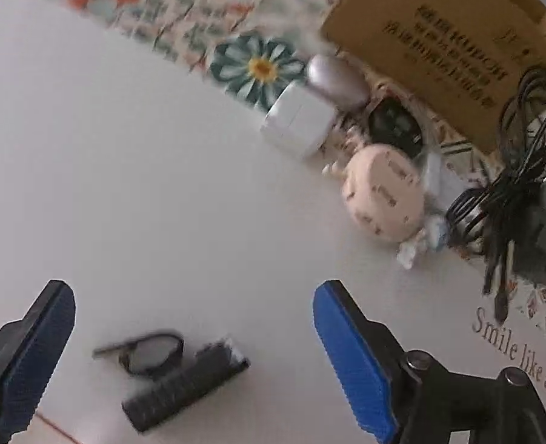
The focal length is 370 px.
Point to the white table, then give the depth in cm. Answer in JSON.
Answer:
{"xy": [52, 164], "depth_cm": 21.2}

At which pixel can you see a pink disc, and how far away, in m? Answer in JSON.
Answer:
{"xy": [382, 193], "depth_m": 0.247}

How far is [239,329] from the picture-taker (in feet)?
0.72

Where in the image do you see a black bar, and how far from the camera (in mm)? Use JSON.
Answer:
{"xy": [184, 387], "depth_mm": 174}

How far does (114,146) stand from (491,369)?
0.36 meters

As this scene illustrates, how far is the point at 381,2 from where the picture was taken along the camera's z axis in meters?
0.28

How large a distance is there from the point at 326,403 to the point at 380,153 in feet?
0.56

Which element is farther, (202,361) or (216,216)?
(216,216)

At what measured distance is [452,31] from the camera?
0.27m

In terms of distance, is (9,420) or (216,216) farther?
(216,216)

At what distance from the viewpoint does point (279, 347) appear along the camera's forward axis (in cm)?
22.4

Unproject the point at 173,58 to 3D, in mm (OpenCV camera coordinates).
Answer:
(-77, -132, 273)

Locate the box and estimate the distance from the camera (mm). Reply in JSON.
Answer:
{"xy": [440, 24], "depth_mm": 267}

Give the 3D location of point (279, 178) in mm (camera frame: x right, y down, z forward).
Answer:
(5, -31, 265)

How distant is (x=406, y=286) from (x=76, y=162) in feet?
0.83

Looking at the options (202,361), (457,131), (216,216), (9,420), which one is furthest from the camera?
(457,131)

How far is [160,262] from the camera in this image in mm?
217

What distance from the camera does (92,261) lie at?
0.20 meters

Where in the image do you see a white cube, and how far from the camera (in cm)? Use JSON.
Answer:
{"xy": [297, 129], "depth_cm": 25.0}

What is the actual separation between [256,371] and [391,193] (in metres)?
0.14

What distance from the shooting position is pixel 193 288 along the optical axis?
0.22m

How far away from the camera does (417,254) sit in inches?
10.14
